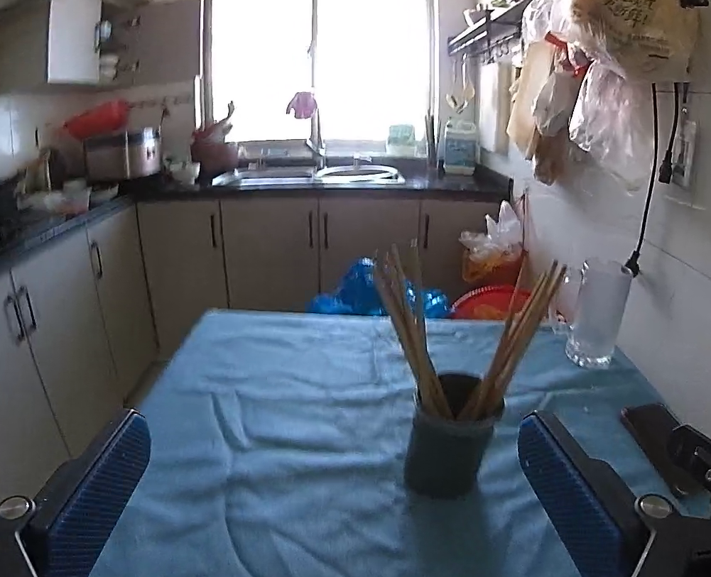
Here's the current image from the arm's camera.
Let me know whether the dark green cup at <449, 453> is farther from the camera than 60 cm.
Options: Yes | No
No
dist the surface at <89, 487> to the blue tablecloth at <268, 453>?
Options: 37.9 cm | 23.3 cm
37.9 cm
the blue tablecloth at <268, 453> further than 20 cm from cam
Options: No | Yes
Yes
I want to know how far the surface at <113, 45> is from the camera.
Options: 115.5 cm | 168.9 cm | 246.8 cm
168.9 cm
